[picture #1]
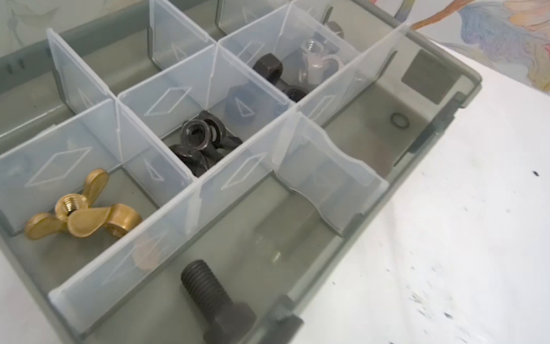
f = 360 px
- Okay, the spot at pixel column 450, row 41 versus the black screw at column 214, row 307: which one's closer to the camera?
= black screw at column 214, row 307
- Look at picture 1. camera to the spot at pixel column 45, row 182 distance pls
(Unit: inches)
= 6.5
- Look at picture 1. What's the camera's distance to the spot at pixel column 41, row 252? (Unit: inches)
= 6.8
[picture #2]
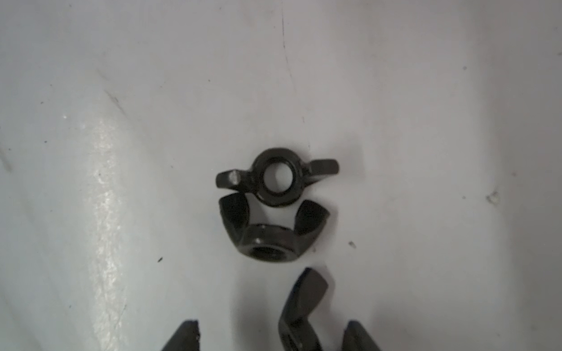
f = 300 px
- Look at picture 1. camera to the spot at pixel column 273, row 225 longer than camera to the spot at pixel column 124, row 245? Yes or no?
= Yes
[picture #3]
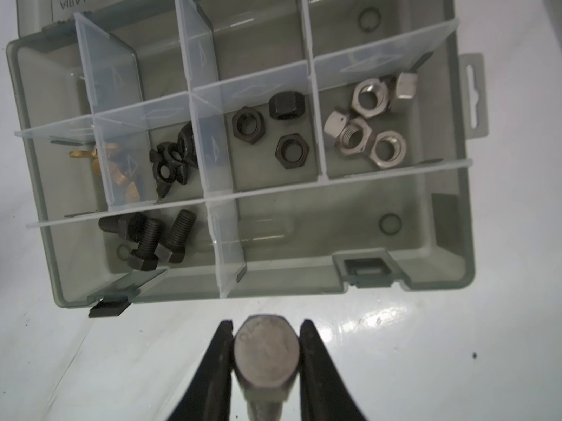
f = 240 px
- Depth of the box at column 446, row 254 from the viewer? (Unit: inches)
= 6.4
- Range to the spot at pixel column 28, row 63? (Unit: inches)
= 6.7
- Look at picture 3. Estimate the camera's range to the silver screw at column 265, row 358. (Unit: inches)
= 2.8
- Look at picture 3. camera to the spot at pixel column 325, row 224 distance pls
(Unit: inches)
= 7.7
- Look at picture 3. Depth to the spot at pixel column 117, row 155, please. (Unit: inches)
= 6.6
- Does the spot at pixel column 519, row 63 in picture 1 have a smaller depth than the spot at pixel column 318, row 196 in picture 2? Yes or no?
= No
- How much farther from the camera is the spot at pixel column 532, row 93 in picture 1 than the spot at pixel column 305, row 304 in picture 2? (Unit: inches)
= 11.1
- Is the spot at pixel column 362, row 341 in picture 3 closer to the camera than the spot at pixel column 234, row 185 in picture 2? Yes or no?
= No
